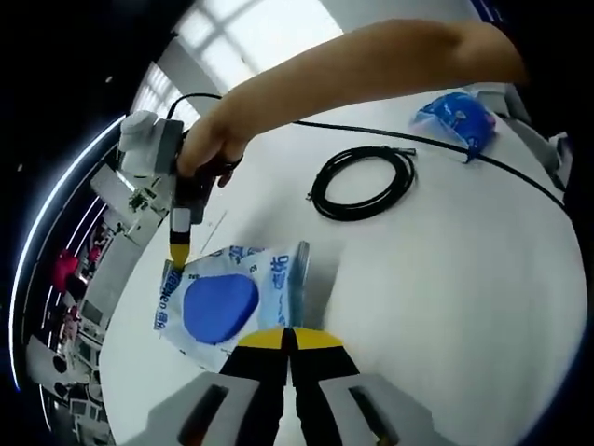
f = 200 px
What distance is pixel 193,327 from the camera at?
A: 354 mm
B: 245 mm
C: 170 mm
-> C
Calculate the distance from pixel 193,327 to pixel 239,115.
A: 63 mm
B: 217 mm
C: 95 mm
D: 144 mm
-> B
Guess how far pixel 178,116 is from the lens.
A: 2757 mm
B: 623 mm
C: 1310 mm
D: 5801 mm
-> A
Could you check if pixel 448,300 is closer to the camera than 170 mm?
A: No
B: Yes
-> B
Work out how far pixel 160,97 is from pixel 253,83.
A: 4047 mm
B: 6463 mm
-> A
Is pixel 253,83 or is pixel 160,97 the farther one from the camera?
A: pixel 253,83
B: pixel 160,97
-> B
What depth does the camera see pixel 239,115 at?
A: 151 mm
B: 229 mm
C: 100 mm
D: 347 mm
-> A
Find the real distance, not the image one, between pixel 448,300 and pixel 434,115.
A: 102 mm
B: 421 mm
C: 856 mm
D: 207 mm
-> D
